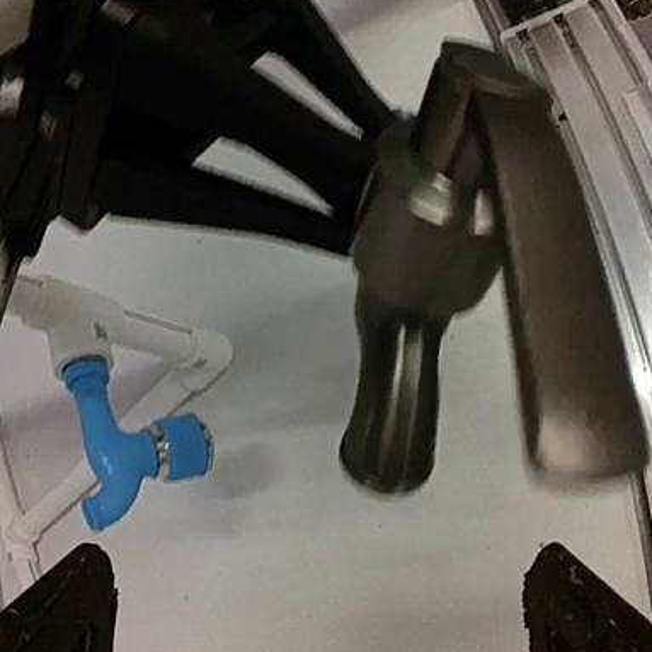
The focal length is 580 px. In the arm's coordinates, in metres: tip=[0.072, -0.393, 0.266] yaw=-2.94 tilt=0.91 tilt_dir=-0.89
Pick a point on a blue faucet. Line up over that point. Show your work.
Blue faucet: pixel (128, 453)
Where the gripper would land: (556, 494)
Error right in the picture ≈ -0.190 m
Error up in the picture ≈ 0.026 m
Picture right, in the arm's axes = (cos(yaw), sin(yaw)) = (cos(-2.94), sin(-2.94)) = (-0.980, -0.200)
Picture up, in the arm's axes = (-sin(yaw), cos(yaw)) = (0.200, -0.980)
Move = error right × picture right + error up × picture up = -0.190 × (-0.980, -0.200) + 0.026 × (0.200, -0.980) = (0.191, 0.013) m
New position = tip + move = (0.072, -0.393) + (0.191, 0.013) = (0.263, -0.380) m
Distance to move = √(0.191² + 0.013²) = 0.191 m
Already lined up (within 0.02 m)? 0.191 ≥ 0.02, so no
